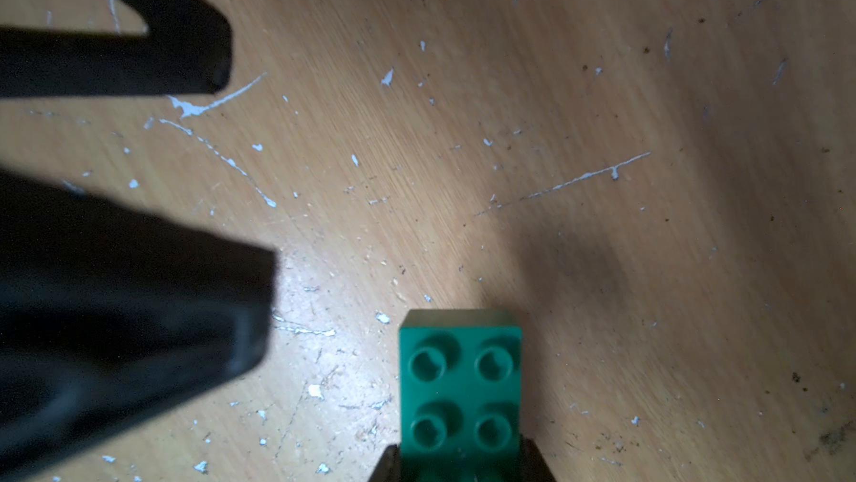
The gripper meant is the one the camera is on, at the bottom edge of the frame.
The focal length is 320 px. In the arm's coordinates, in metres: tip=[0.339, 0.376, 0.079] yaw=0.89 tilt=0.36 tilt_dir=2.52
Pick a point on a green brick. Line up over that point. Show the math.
Green brick: at (460, 355)
Where the gripper would land: (448, 462)
Offset right in the image ≈ 0.003 m
Offset up in the image ≈ 0.035 m
Image right, in the arm's axes = (cos(yaw), sin(yaw)) = (cos(0.89), sin(0.89)) = (0.629, 0.777)
Image up, in the arm's axes = (-sin(yaw), cos(yaw)) = (-0.777, 0.629)
Move = offset right × image right + offset up × image up = 0.003 × (0.629, 0.777) + 0.035 × (-0.777, 0.629) = (-0.025, 0.024) m
Goal = tip + move = (0.339, 0.376) + (-0.025, 0.024) = (0.314, 0.400) m
Length of the move = √((-0.025)² + 0.024²) = 0.035 m
Already lined up (within 0.02 m)? 0.035 ≥ 0.02, so no
